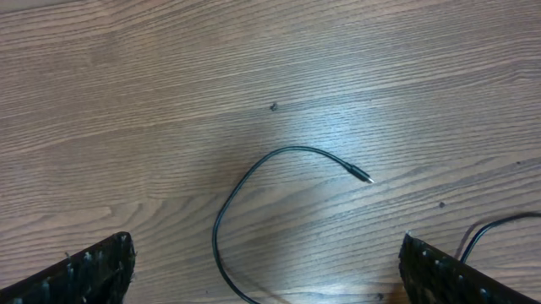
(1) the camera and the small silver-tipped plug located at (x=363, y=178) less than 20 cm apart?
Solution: no
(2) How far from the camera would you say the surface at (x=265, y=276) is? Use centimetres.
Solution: Looks like 31.5 cm.
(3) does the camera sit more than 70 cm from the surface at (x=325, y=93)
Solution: no
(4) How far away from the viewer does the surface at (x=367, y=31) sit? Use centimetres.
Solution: About 31.1 cm.
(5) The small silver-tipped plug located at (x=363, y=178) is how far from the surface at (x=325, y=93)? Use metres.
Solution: approx 0.106 m
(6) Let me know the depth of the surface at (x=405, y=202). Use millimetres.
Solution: Depth: 306 mm.
